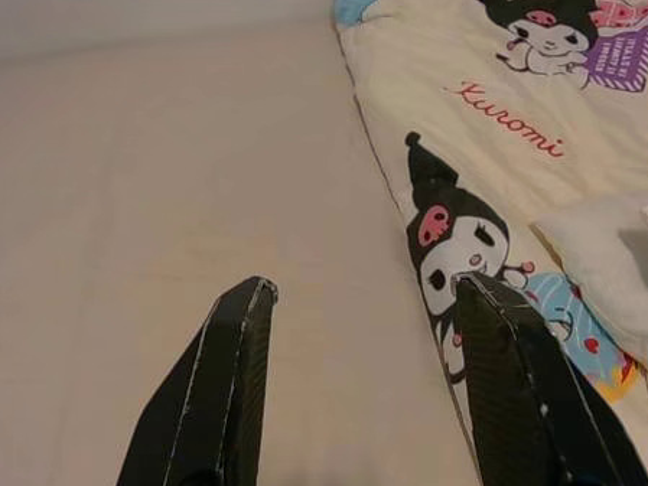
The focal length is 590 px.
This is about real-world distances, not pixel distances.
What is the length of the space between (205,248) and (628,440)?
1.744ft

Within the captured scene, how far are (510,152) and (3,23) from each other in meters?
0.725

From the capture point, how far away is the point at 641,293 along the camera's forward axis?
0.446m

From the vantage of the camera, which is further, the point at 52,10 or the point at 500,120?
the point at 52,10

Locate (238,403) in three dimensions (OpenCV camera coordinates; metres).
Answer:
(-0.011, 0.021, 0.077)

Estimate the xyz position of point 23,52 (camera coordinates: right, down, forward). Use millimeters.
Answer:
(-443, -281, 876)

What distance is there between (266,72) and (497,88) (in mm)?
304

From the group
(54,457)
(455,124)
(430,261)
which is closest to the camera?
(54,457)

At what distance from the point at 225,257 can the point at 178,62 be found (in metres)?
0.381

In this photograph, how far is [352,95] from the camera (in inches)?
29.45

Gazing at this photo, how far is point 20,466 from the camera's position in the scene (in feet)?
1.455

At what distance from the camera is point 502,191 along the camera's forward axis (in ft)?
1.838

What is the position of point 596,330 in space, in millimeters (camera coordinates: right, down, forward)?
(215, 70, 467)

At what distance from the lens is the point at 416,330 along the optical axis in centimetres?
50.5

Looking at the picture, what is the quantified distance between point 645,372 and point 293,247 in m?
0.315

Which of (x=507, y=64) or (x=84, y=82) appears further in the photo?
(x=84, y=82)

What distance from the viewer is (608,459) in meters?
0.068

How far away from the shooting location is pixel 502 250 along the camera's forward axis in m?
0.502

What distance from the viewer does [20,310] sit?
0.545 m

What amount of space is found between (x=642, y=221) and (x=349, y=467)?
308 mm

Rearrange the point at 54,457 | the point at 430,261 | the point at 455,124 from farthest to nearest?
the point at 455,124 → the point at 430,261 → the point at 54,457

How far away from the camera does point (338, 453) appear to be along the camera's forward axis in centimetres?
43.7
